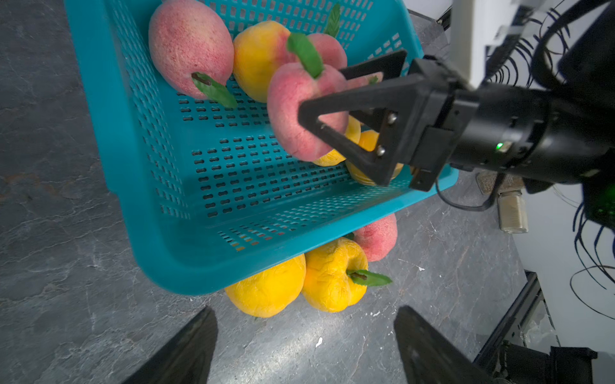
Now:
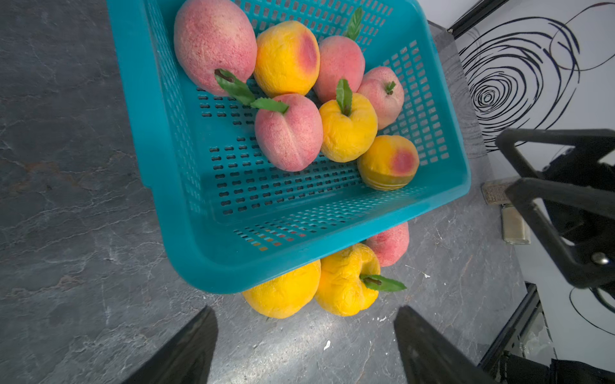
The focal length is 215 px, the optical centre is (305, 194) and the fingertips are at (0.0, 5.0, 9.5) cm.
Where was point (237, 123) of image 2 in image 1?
[219, 125]
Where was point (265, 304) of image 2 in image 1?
[248, 303]
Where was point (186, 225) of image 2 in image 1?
[155, 230]
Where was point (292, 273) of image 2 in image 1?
[273, 271]
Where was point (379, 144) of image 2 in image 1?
[364, 140]
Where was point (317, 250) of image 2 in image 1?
[294, 247]
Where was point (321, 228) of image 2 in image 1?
[302, 226]
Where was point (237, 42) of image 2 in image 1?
[212, 45]
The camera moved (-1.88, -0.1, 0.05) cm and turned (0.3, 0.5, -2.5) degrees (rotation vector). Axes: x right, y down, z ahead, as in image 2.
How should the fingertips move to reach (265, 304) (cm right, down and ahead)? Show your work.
Same point in image 1: (248, 303)
Lens distortion: small
With the camera's turn undone = (248, 303) rotated by (-0.3, -0.5, 2.5) degrees = (241, 302)
Shift in x = 241 - 265 = -24 px
Pixels from centre = 241 - 305 = -64 px
Depth = (focal length × move right - pixels from centre × move ahead) / shift = (215 × (-1.88) - (-64) × 0.05) / (-24) = (-404.2 - (-3.2)) / (-24) = -401 / (-24) = 16.7 cm
Right of the camera ≈ -3.1 cm
Down from the camera ≈ 8.0 cm
Offset = (right, down, depth) - fingertips = (-3.1, 8.0, 16.7) - (0.0, 5.0, 9.5) = (-3.1, 3.0, 7.2) cm
If I closed now, would that point be between the fingertips? no
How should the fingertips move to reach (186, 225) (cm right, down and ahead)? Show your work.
Same point in image 1: (155, 230)
Lens distortion: small
With the camera's turn undone = (155, 230) rotated by (-0.3, -0.5, 2.5) degrees = (151, 225)
Shift in x = 151 - 186 = -35 px
Pixels from centre = 151 - 305 = -154 px
Depth = (focal length × move right - pixels from centre × move ahead) / shift = (215 × (-1.88) - (-154) × 0.05) / (-35) = (-404.2 - (-7.7)) / (-35) = -396.5 / (-35) = 11.3 cm
Right of the camera = (x - centre x) × depth / focal length = (186 - 305) × 11.3 / 215 = -6.3 cm
Down from the camera = (y - centre y) × depth / focal length = (225 - 194) × 11.3 / 215 = 1.6 cm
Offset = (right, down, depth) - fingertips = (-6.3, 1.6, 11.3) - (0.0, 5.0, 9.5) = (-6.3, -3.4, 1.8) cm
If I closed now, would that point be between the fingertips? no
